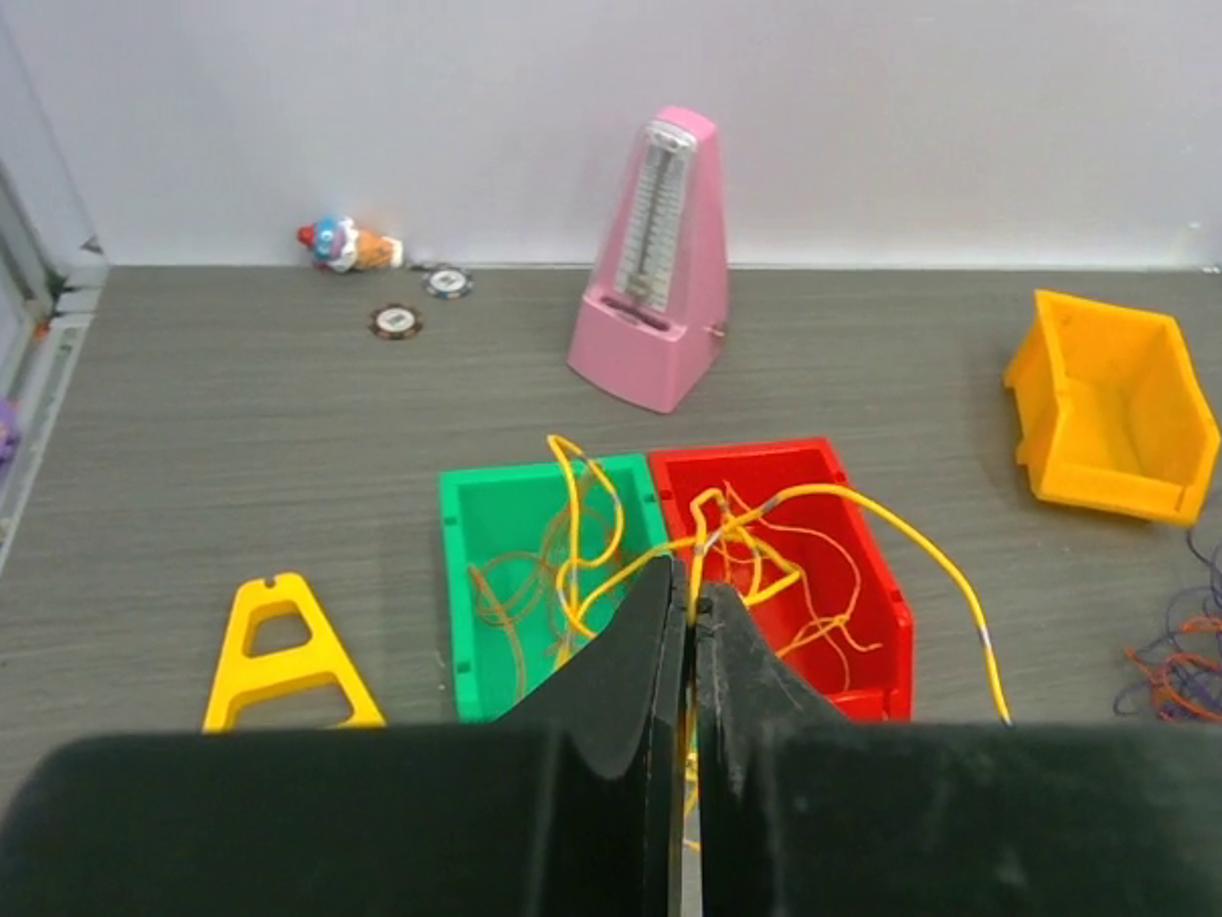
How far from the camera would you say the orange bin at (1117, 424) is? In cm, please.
Maybe 73.2 cm.

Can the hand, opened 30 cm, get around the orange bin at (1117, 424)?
yes

